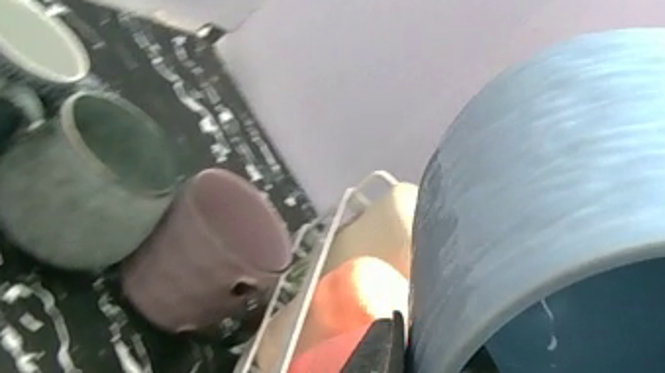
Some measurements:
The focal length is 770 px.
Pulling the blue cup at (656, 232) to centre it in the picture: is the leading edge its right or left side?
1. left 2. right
1

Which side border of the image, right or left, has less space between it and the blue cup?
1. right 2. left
1

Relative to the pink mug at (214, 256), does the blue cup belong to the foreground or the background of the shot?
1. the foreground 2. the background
1

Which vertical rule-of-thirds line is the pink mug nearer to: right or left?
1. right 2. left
2

